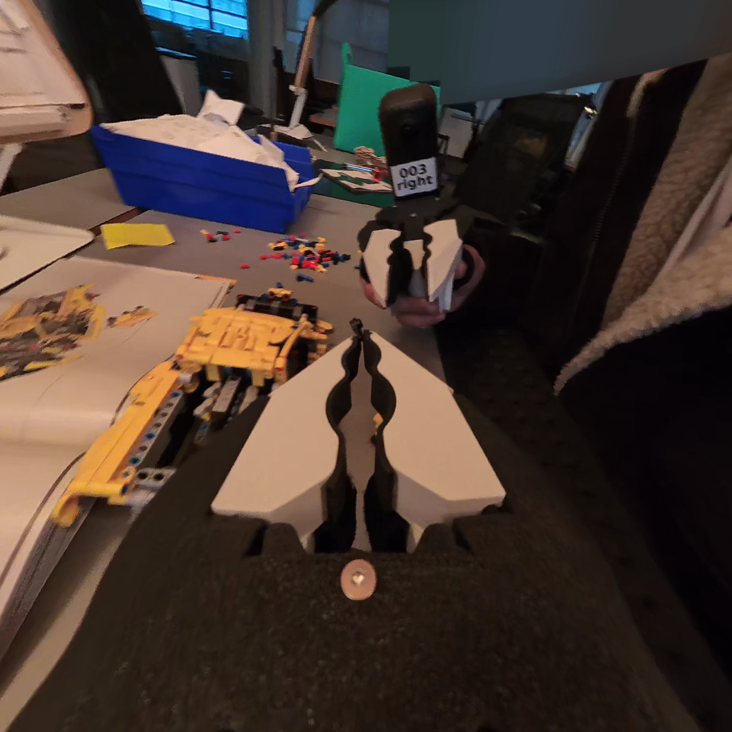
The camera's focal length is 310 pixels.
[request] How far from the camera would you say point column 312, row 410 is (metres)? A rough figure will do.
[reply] 0.09
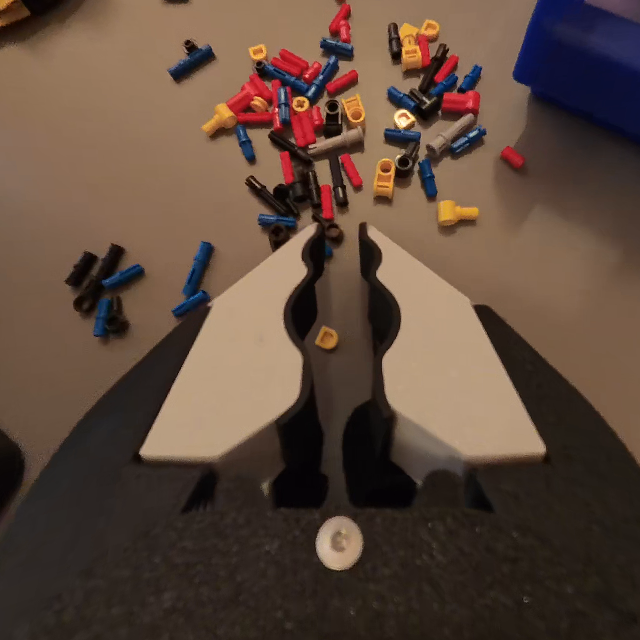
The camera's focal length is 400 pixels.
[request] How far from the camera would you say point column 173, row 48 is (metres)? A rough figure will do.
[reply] 0.18
